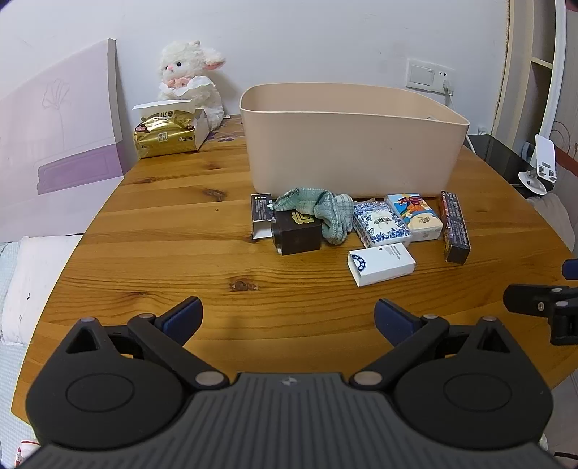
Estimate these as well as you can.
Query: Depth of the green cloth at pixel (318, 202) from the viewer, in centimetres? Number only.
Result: 25.5
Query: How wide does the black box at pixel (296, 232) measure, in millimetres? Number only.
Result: 47
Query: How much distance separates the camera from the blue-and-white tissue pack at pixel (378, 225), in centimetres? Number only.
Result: 27.0
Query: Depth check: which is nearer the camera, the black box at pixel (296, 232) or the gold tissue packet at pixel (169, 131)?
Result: black box
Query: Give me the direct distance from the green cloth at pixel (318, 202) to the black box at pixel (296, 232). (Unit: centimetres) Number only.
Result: 3.5
